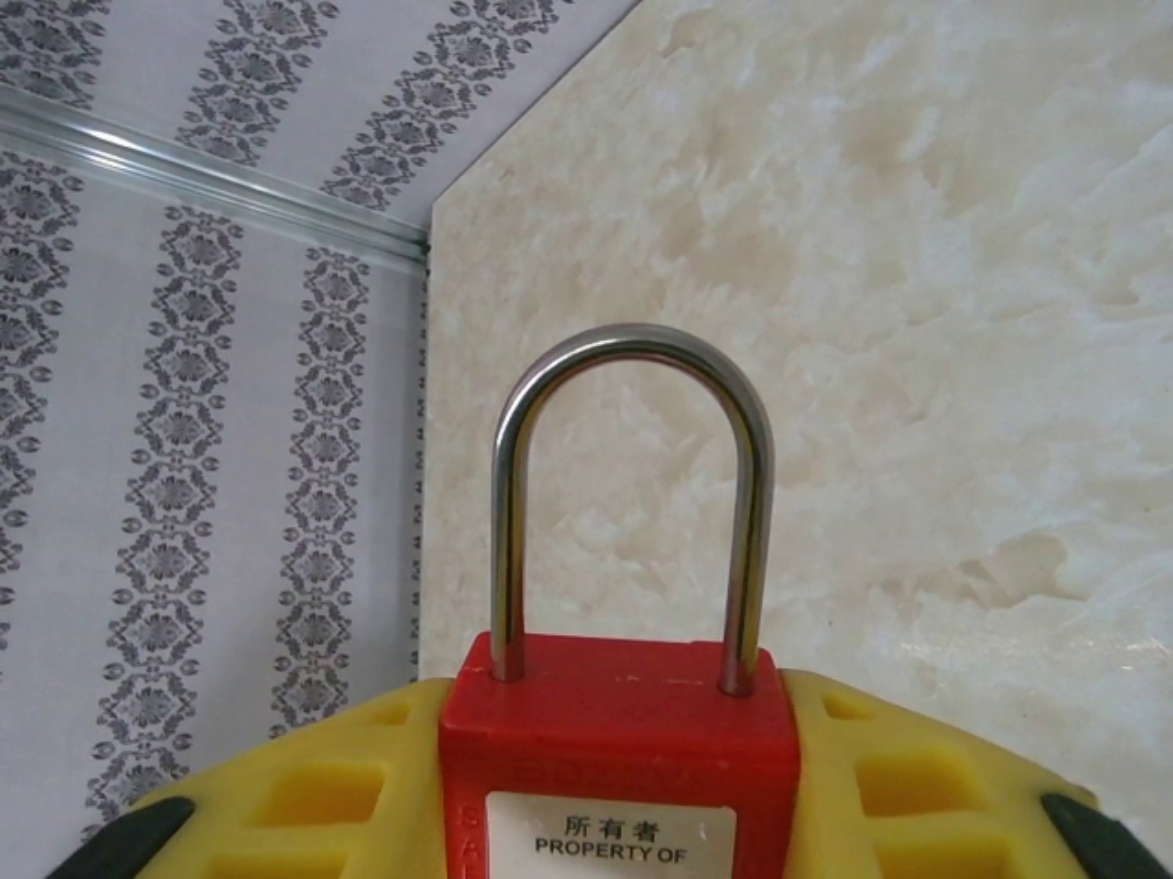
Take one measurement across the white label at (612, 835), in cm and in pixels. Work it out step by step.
Physical size ≈ 2.6 cm
Opposite edges: (488, 835), (734, 835)
Size in pixels = 734 - 488 = 246 px
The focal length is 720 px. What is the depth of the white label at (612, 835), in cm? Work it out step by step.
Depth = focal length · physical size / size in pixels = 720 · 2.6 / 246 = 7.6 cm
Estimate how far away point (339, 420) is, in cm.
74.5
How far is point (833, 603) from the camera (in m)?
0.341
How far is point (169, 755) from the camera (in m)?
0.591
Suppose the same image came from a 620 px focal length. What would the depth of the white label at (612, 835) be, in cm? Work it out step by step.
Depth = focal length · physical size / size in pixels = 620 · 2.6 / 246 = 6.6 cm
